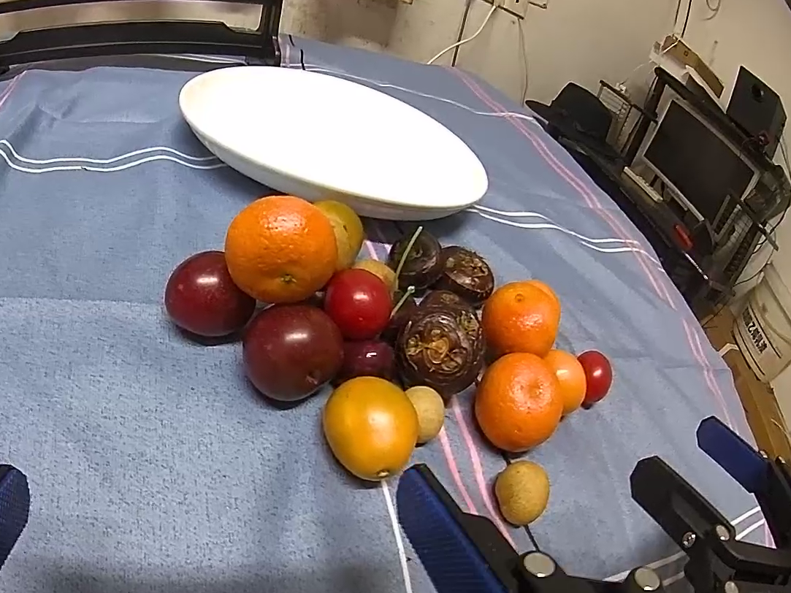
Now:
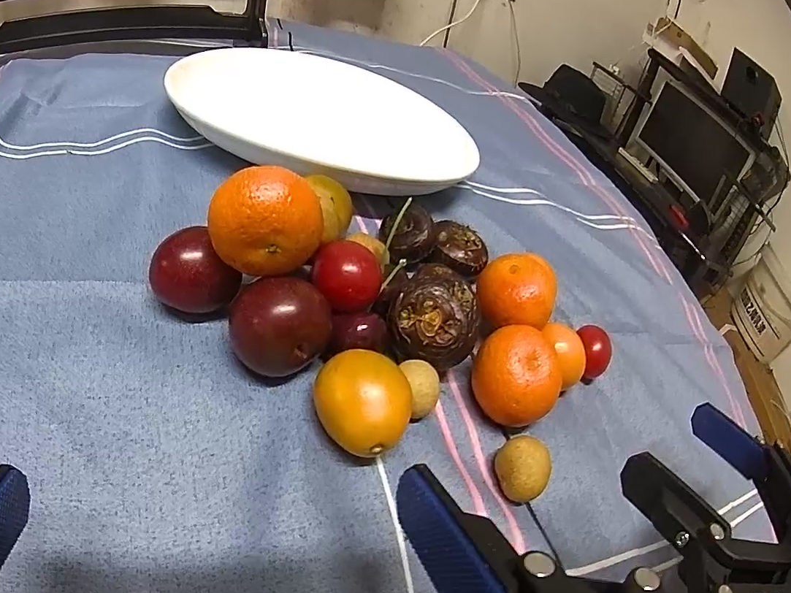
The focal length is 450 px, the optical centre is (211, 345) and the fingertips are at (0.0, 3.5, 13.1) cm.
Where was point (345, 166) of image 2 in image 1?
[357, 192]
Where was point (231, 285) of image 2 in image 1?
[246, 311]
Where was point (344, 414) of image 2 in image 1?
[353, 439]
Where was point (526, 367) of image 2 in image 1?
[528, 395]
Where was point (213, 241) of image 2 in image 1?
[230, 268]
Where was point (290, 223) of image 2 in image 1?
[306, 254]
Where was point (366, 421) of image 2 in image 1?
[373, 446]
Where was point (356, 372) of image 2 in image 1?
[365, 399]
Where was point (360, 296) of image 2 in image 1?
[370, 324]
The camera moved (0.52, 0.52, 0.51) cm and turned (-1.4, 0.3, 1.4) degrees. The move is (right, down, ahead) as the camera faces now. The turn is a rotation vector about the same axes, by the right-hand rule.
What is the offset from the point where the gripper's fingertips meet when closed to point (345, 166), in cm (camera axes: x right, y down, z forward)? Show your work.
In image 1: (357, 192)
Lens distortion: too large to triangulate
Estimated depth ~ 23.0 cm
Right of the camera ~ 7.5 cm
Down from the camera ~ -10.0 cm
Offset = (right, down, depth) - fingertips = (7.5, -10.0, 23.0) - (0.0, 3.5, 13.1) = (7.5, -13.5, 9.9) cm
Between the fingers? no
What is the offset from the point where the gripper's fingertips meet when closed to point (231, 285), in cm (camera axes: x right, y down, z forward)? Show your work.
In image 1: (246, 311)
Lens distortion: small
Corrected for the turn = (246, 311) rotated by (1.4, -0.3, -1.4) degrees = (243, 299)
Shift in y = 299 - 285 = 14 px
Pixels from centre = 299 - 345 = -46 px
Depth = (focal length * move down - pixels from centre * move ahead) / shift = (450 * 0.52 - (-46) * 0.51) / 14 = (234 - (-23.46)) / 14 = 257.46 / 14 = 18.4 cm
Right of the camera = (x - centre x) * depth / focal length = (231 - 211) * 18.4 / 450 = 0.8 cm
Down from the camera = (y - centre y) * depth / focal length = (285 - 345) * 18.4 / 450 = -2.5 cm
Offset = (right, down, depth) - fingertips = (0.8, -2.5, 18.4) - (0.0, 3.5, 13.1) = (0.8, -6.0, 5.3) cm
Between the fingers? no
